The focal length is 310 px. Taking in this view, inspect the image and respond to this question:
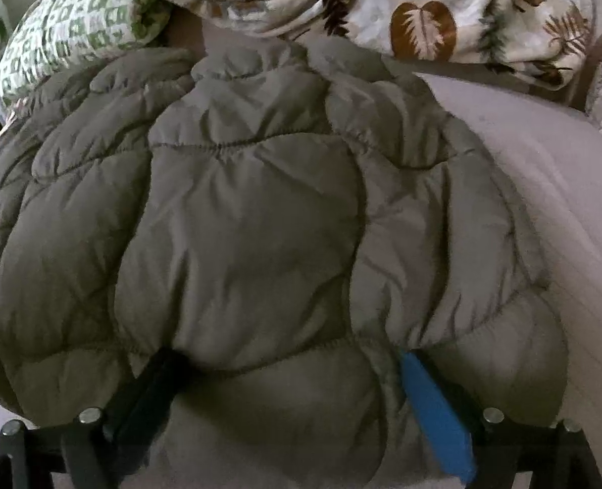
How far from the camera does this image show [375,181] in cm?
13.6

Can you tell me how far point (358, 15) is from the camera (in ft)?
1.29

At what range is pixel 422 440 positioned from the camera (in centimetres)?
9.1

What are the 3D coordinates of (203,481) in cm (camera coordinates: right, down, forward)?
(-3.7, 9.1, 9.1)

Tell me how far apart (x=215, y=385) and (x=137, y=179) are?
94 millimetres

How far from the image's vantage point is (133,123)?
0.484ft

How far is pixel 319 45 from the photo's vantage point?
216mm

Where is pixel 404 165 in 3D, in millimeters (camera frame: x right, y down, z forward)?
(54, -41, 152)

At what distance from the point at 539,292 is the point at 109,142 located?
22.5 centimetres

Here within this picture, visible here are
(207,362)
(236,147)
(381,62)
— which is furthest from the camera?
(381,62)

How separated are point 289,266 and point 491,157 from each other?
0.557 feet

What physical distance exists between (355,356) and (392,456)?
1.65 inches

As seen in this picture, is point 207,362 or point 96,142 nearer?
point 207,362

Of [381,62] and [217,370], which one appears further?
[381,62]

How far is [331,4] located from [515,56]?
308 millimetres

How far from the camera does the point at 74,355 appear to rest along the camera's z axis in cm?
9.7

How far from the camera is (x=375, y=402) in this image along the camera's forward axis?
9.6cm

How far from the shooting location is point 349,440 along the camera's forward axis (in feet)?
0.30

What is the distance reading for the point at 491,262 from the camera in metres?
0.12

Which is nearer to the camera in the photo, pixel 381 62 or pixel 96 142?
pixel 96 142

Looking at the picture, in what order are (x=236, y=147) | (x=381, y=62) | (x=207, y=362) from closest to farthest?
(x=207, y=362) → (x=236, y=147) → (x=381, y=62)

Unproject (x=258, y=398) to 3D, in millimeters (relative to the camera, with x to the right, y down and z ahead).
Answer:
(-14, 52, 95)

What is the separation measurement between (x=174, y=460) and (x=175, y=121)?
6.19 inches
